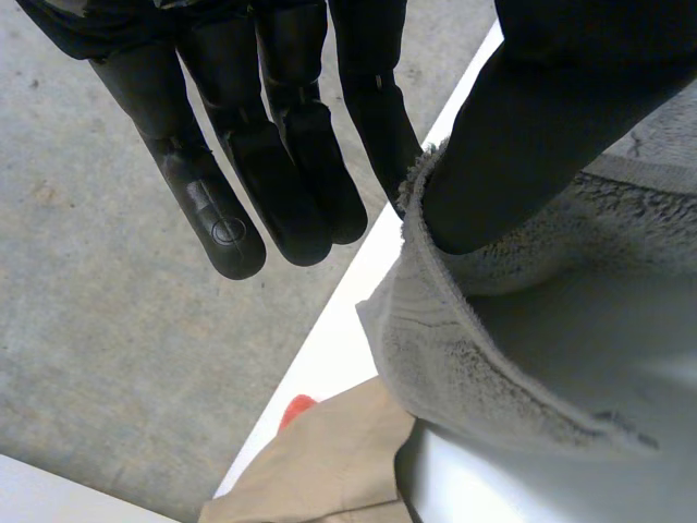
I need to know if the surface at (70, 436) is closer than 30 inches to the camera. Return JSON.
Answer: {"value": true}
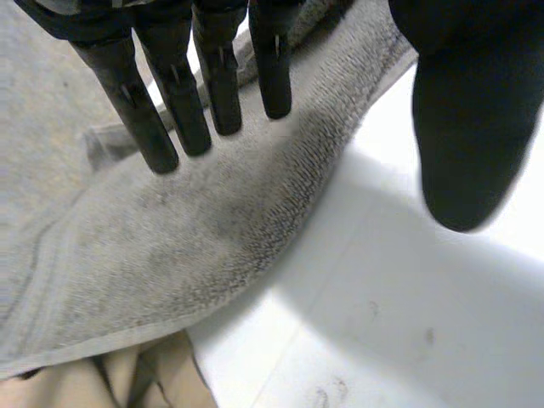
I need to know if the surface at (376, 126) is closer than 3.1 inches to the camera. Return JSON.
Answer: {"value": false}
